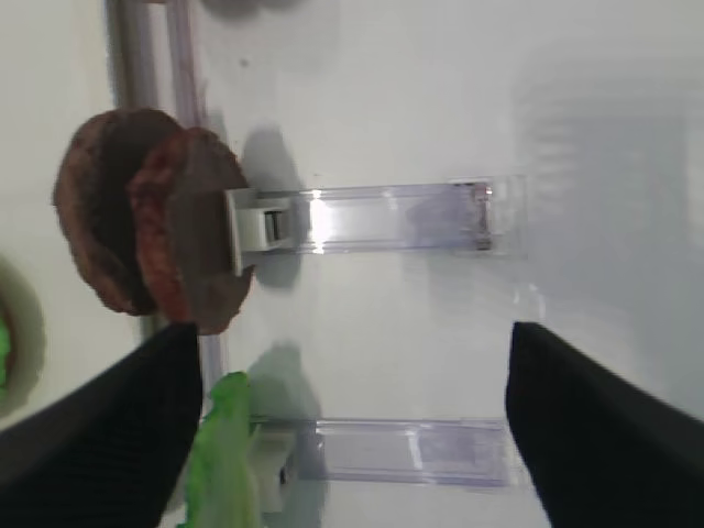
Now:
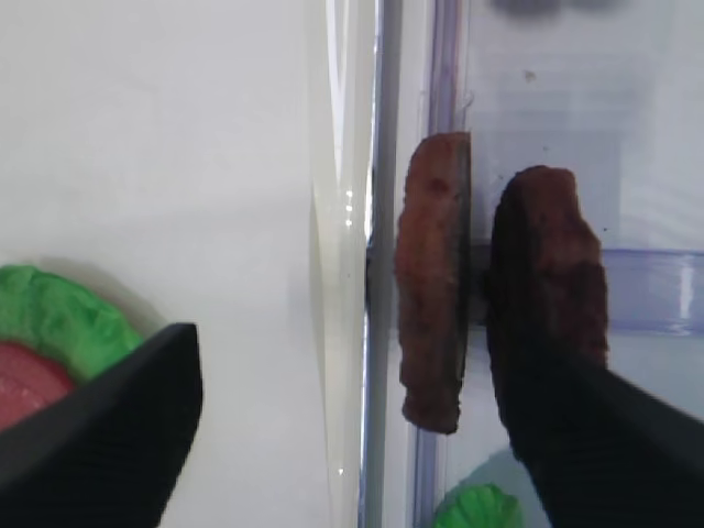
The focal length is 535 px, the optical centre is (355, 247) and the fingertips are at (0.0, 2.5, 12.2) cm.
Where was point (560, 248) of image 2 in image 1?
[145, 174]
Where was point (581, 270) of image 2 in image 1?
[146, 187]
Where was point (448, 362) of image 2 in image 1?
[91, 256]
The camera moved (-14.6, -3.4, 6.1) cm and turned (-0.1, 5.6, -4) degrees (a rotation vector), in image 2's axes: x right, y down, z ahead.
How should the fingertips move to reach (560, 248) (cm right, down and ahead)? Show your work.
Match in image 1: (145, 174)
Lens distortion: small
With the camera's turn undone = (145, 174) rotated by (0.1, -5.6, 4) degrees = (88, 153)
Disparity in x = 88 − 560 = -472 px
Pixels from centre = 88 − 355 = -267 px
Depth = (focal length × move right − pixels from centre × move ahead) / disparity = (535 × (-14.6) − (-267) × 6.1) / (-472) = (-7811 − (-1628.7)) / (-472) = -6182.3 / (-472) = 13.1 cm
Right of the camera = (x − centre x) × depth / focal length = (560 − 355) × 13.1 / 535 = 5.0 cm
Down from the camera = (y − centre y) × depth / focal length = (248 − 247) × 13.1 / 535 = 0.0 cm
Offset = (right, down, depth) − fingertips = (5.0, 0.0, 13.1) − (0.0, 2.5, 12.2) = (5.0, -2.5, 0.9) cm
Is that point where the fingertips would close? no
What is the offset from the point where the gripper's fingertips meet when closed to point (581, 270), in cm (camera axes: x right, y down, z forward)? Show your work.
Match in image 1: (146, 187)
Lens distortion: small
With the camera's turn undone = (146, 187) rotated by (0.1, -5.6, 4) degrees = (88, 166)
Disparity in x = 88 − 581 = -493 px
Pixels from centre = 88 − 355 = -267 px
Depth = (focal length × move right − pixels from centre × move ahead) / disparity = (535 × (-14.6) − (-267) × 6.1) / (-493) = (-7811 − (-1628.7)) / (-493) = -6182.3 / (-493) = 12.5 cm
Right of the camera = (x − centre x) × depth / focal length = (581 − 355) × 12.5 / 535 = 5.3 cm
Down from the camera = (y − centre y) × depth / focal length = (270 − 247) × 12.5 / 535 = 0.5 cm
Offset = (right, down, depth) − fingertips = (5.3, 0.5, 12.5) − (0.0, 2.5, 12.2) = (5.3, -2.0, 0.3) cm
Is that point where the fingertips would close? no
